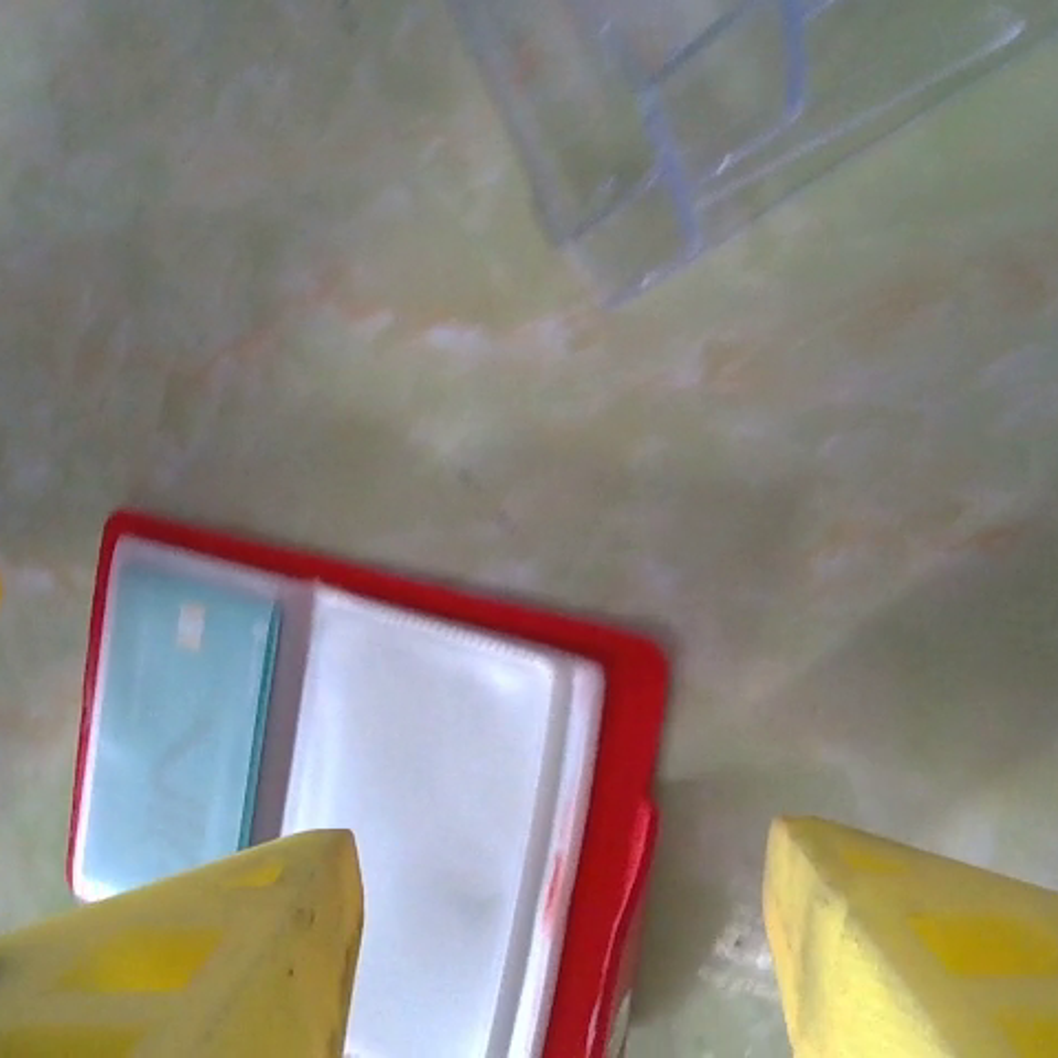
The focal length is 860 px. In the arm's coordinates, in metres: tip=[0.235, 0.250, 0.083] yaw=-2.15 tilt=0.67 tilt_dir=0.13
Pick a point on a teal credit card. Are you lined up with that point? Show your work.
Teal credit card: at (190, 644)
Where the gripper would land if it went straight down: (742, 747)
Gap right in the picture: about -0.129 m
Gap up in the picture: about 0.017 m
Picture right, in the arm's axes = (cos(yaw), sin(yaw)) = (cos(-2.15), sin(-2.15)) = (-0.547, -0.837)
Picture up, in the arm's axes = (-sin(yaw), cos(yaw)) = (0.837, -0.547)
Move = gap right * picture right + gap up * picture up = -0.129 * (-0.547, -0.837) + 0.017 * (0.837, -0.547) = (0.085, 0.099) m
New position = tip + move = (0.235, 0.250) + (0.085, 0.099) = (0.320, 0.349) m
Distance to move = sqrt(0.085^2 + 0.099^2) = 0.130 m
Lined up (within 0.02 m)? 0.130 >= 0.02, so no
